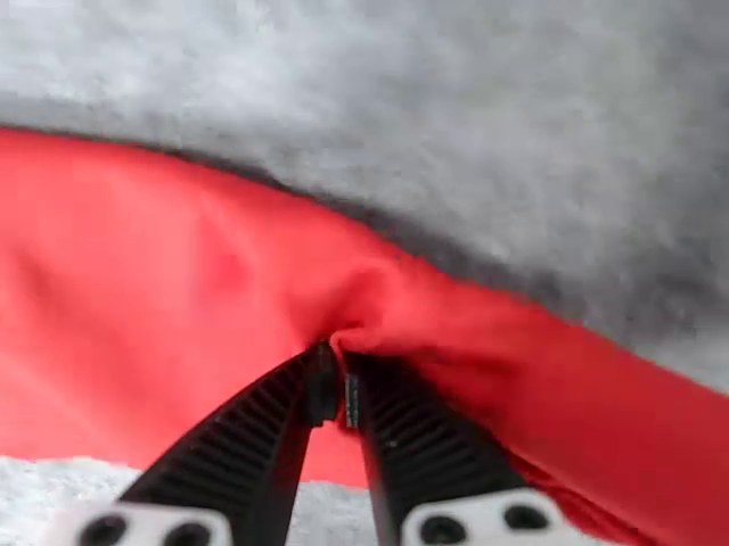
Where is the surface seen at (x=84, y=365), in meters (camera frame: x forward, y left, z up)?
(0.148, 0.076, -0.028)

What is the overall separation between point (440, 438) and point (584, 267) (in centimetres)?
5.4

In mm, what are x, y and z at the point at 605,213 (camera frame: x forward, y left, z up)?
(110, -54, 12)

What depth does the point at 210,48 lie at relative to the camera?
3.85 inches

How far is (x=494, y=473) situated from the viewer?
0.085 meters

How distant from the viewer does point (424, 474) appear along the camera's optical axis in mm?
86

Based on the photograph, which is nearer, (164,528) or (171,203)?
(164,528)

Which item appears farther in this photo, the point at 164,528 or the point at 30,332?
the point at 30,332

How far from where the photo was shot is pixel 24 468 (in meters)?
0.202

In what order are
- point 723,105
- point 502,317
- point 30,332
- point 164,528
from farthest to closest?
1. point 30,332
2. point 502,317
3. point 723,105
4. point 164,528

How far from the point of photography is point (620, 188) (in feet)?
0.349

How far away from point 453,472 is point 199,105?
84 mm

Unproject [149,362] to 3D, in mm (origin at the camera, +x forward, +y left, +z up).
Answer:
(150, 58, -27)

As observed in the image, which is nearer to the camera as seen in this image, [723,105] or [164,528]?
[164,528]

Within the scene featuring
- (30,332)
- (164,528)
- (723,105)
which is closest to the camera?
(164,528)

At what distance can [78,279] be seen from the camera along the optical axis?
0.134 m

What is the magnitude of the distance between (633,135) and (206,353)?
0.116 m

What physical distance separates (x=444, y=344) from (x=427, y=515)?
4.8 centimetres

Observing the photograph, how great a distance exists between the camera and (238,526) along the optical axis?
3.03 inches

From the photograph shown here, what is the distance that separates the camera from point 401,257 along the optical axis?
11.6 centimetres

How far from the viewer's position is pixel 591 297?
124 mm

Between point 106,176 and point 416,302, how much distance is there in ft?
0.241

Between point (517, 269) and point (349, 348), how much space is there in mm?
44
